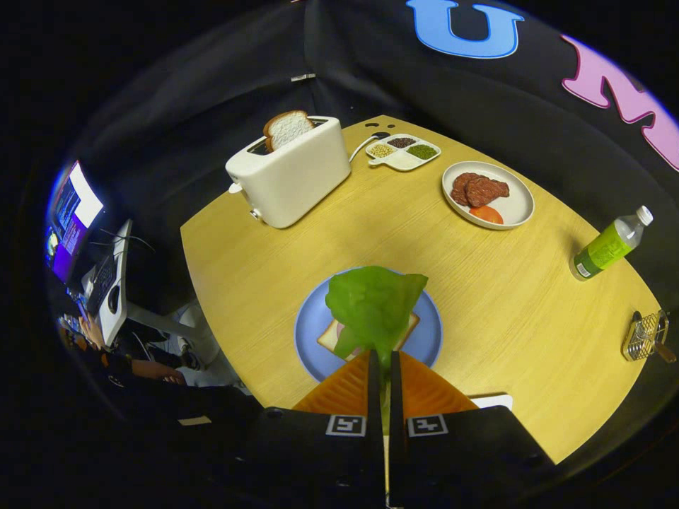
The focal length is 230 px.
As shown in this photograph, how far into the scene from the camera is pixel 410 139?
542 millimetres

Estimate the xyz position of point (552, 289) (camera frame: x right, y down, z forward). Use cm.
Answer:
(34.9, 6.5, 26.0)

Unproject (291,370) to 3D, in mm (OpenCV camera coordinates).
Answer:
(-80, 190, 294)

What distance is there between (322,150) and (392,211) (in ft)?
0.609

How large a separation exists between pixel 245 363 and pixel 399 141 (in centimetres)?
66.7

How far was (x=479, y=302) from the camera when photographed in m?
0.289

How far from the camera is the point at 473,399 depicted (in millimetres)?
206

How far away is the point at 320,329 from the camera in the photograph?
1.008 ft

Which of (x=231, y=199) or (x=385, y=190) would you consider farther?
(x=231, y=199)

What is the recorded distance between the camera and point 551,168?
359mm

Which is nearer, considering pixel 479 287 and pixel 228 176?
pixel 479 287

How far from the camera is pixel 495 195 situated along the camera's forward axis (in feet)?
1.233

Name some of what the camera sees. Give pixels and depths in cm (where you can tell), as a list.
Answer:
- plate (310, 329): 30.6 cm
- greens (373, 305)

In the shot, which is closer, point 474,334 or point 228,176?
point 474,334

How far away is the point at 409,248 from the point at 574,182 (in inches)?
19.40

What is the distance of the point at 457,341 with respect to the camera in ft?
0.878

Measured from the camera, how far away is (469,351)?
254 mm

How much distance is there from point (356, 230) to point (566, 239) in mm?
432
